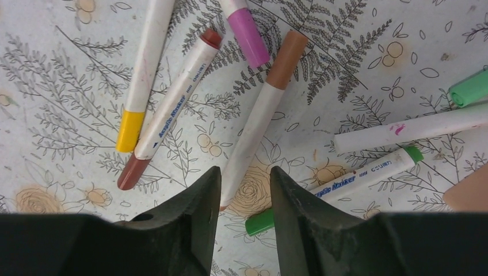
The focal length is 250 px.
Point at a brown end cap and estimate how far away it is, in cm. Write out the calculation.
Location: (295, 41)
Opposite edges: (274, 86), (299, 32)
Size in the image = √((299 - 274)² + (86 - 32)²) = 60 px
Physical size ≈ 3.1 cm
Depth = focal length × physical size / size in the image = 250 × 3.1 / 60 = 12.9 cm
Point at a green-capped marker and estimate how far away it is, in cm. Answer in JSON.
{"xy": [468, 90], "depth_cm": 13.5}
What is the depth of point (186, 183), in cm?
17.9
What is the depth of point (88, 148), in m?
0.176
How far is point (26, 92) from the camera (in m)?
0.166
